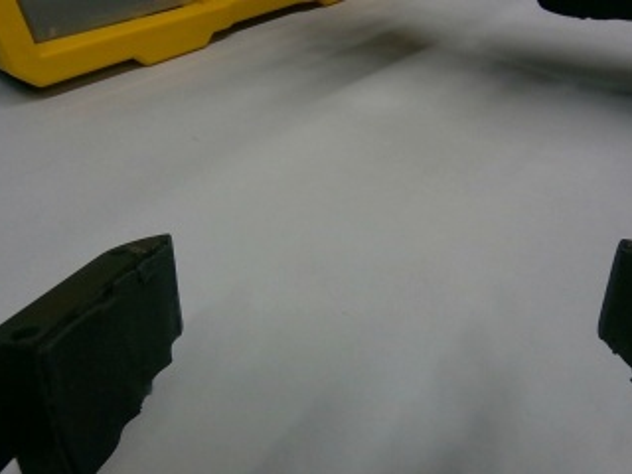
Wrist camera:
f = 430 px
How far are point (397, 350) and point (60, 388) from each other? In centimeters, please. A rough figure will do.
11 centimeters
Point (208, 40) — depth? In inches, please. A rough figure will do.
13 inches
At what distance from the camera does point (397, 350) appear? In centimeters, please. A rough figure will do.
15 centimeters
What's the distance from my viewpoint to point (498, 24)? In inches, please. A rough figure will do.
15 inches
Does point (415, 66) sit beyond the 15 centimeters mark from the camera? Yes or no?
Yes
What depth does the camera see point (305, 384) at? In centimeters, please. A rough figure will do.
14 centimeters
